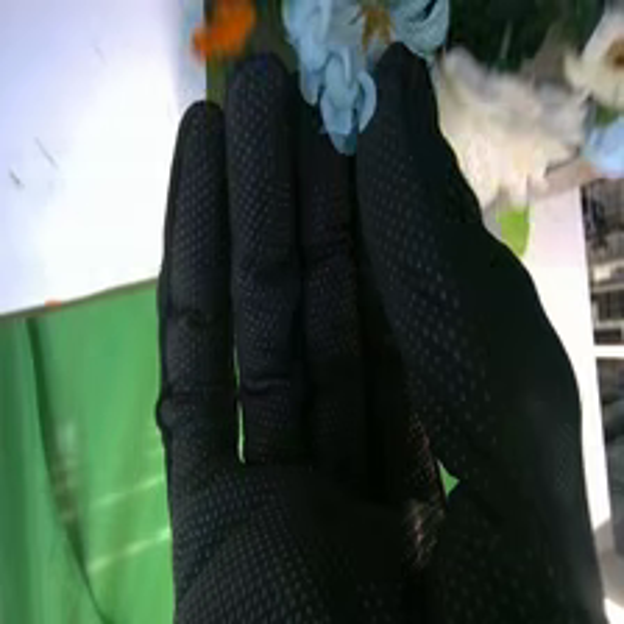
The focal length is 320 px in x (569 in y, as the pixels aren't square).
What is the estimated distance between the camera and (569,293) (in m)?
3.198

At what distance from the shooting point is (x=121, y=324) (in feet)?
3.837

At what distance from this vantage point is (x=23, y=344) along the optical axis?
1.079 metres

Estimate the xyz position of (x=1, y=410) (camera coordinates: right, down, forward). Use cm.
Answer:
(-105.1, 19.0, 104.9)

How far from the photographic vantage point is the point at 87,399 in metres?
1.128

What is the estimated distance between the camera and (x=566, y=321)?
315.2cm

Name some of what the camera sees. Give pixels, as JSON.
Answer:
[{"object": "blue bloom", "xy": [332, 62]}]

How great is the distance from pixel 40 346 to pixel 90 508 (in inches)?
14.34

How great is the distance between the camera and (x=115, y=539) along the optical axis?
1134 millimetres

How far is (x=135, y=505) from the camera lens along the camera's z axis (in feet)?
3.817

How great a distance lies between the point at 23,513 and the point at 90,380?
0.302m

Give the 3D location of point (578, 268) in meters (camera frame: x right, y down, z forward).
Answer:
(2.759, -0.243, 3.279)

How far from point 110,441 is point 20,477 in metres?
0.261

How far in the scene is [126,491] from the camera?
115.4 centimetres

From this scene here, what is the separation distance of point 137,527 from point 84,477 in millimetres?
207
